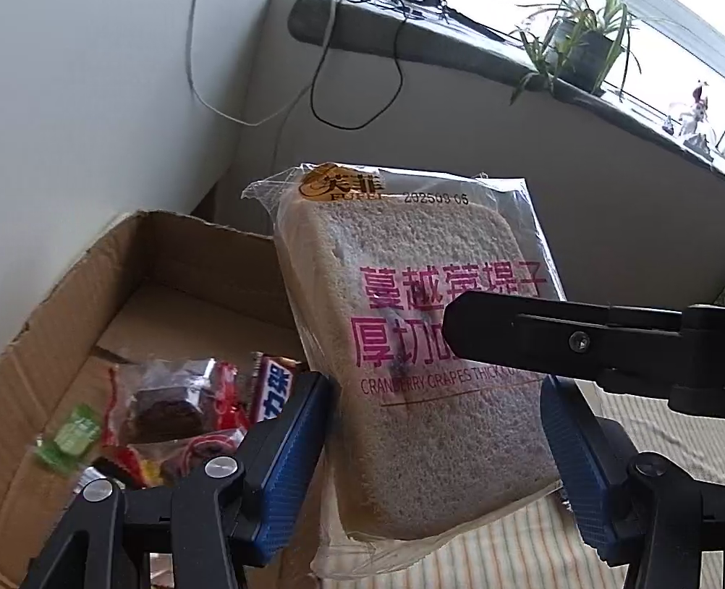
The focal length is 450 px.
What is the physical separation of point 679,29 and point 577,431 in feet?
5.597

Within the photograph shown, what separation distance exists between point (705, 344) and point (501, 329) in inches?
2.08

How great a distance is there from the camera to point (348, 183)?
130 millimetres

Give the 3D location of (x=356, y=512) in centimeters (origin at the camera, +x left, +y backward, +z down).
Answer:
(0.3, -10.1, 5.4)

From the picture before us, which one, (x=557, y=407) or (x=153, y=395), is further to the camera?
(x=153, y=395)

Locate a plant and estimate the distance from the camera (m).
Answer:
(576, 37), 0.558 m

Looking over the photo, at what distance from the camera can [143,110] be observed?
14.45 inches

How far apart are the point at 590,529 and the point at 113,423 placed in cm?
24.3

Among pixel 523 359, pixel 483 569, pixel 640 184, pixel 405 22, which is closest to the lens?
pixel 523 359

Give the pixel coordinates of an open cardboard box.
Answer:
[11,435]

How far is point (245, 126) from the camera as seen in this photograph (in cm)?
70.4

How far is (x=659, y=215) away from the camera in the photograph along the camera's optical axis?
0.725m

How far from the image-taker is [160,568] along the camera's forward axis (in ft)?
0.503

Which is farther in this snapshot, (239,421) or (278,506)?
(239,421)

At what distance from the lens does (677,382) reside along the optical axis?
6.4cm

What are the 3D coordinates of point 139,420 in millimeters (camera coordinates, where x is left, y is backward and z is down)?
(125, -218, 69)

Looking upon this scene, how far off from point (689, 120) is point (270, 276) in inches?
39.44

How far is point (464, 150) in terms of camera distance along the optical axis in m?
0.693

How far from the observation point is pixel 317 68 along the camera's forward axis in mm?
631
